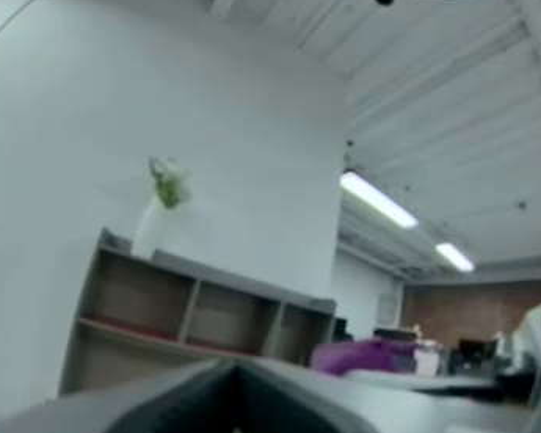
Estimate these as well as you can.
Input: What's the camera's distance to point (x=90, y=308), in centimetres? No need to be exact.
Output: Estimated at 57 cm.
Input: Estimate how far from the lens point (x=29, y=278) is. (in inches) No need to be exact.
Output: Looks like 19 in.
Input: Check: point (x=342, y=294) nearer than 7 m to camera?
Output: Yep
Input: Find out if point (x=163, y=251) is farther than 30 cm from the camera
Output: Yep
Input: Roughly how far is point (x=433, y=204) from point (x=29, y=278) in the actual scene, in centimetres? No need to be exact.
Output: Just about 378 cm.
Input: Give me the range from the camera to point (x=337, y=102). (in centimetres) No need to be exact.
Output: 150 cm, roughly.
